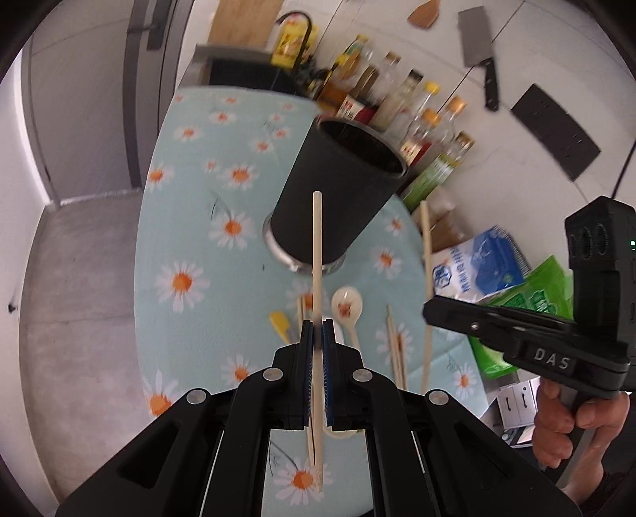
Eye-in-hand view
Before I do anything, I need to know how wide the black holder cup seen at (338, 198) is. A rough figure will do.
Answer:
About 10 centimetres.
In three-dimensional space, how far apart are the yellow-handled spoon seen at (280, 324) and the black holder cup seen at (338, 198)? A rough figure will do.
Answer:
The distance is about 14 centimetres.
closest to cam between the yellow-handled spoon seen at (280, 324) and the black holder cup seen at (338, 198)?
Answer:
The black holder cup, by the look of it.
